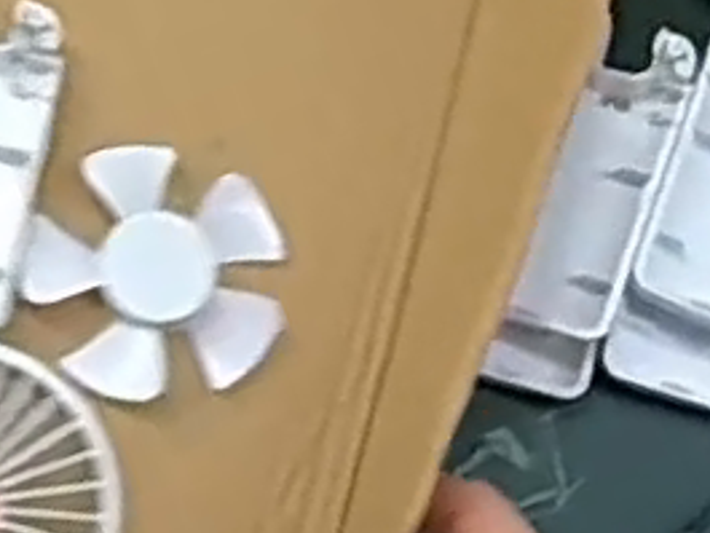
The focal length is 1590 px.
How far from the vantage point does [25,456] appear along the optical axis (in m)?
0.418

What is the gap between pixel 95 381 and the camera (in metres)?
0.426

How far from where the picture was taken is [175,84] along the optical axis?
1.536 ft

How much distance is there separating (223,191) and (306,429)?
0.071 metres

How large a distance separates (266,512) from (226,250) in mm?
73

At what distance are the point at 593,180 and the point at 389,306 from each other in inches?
2.84

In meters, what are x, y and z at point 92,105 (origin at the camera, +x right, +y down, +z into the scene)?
(-0.075, -0.046, 0.456)

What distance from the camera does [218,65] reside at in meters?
0.474

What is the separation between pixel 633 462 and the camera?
0.457 meters

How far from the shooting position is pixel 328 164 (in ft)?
1.531

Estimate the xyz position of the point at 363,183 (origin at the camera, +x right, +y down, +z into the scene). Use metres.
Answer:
(0.002, -0.024, 0.466)

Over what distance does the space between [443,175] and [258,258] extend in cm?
6.1

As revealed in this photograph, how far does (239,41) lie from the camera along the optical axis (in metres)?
0.479

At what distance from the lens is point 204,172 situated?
45.8 cm

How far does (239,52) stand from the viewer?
47.8 cm

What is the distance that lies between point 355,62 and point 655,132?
92mm

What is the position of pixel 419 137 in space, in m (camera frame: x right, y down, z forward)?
(0.019, -0.038, 0.474)

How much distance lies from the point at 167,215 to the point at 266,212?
0.029m
